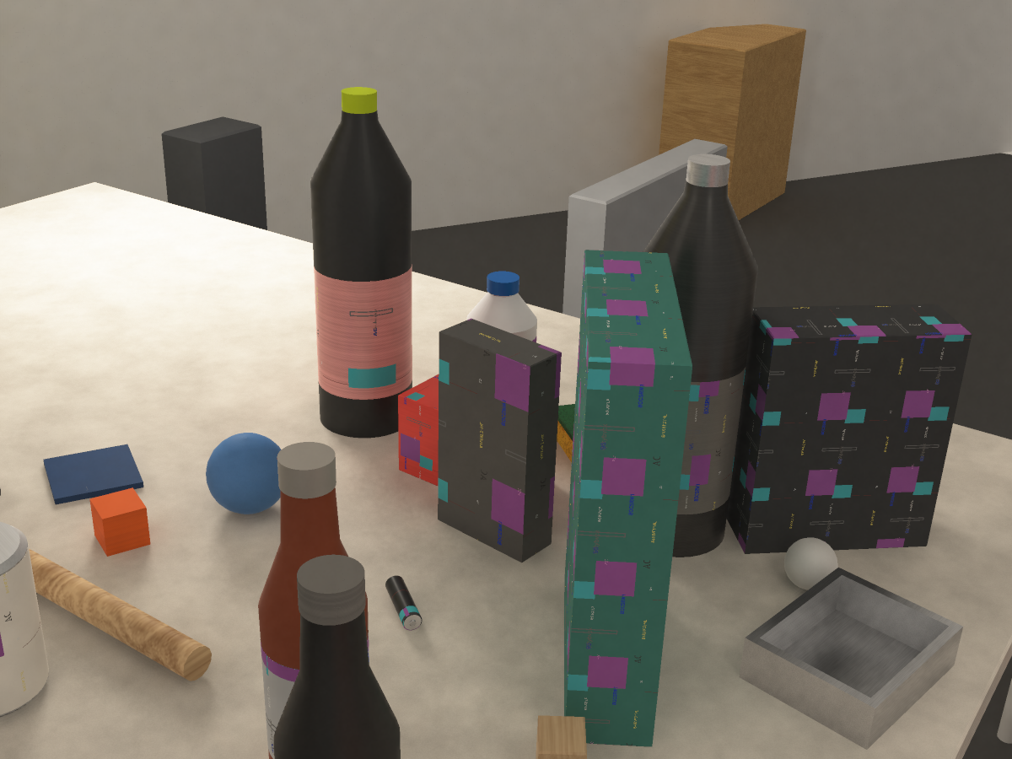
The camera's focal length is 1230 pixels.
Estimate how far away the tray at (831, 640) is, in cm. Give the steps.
Real size ≈ 10.7 cm
Opposite edges: (780, 611), (924, 693)
Apparent size = √((924 − 780)² + (693 − 611)²) = 166 px
Distance from the camera = focal length × real size ÷ apparent size = 1230 × 10.7 ÷ 166 = 79.3 cm
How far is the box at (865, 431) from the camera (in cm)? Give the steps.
Real size ≈ 16.2 cm
Opposite edges: (740, 416), (948, 442)
Apparent size = √((948 − 740)² + (442 − 416)²) = 210 px
Distance from the camera = focal length × real size ÷ apparent size = 1230 × 16.2 ÷ 210 = 94.9 cm
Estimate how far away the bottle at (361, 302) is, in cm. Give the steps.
Real size ≈ 31.7 cm
Opposite edges: (360, 87), (362, 438)
Apparent size = √((362 − 360)² + (438 − 87)²) = 351 px
Distance from the camera = focal length × real size ÷ apparent size = 1230 × 31.7 ÷ 351 = 111.1 cm
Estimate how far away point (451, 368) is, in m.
0.945
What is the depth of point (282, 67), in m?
3.461
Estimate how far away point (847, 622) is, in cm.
90.2
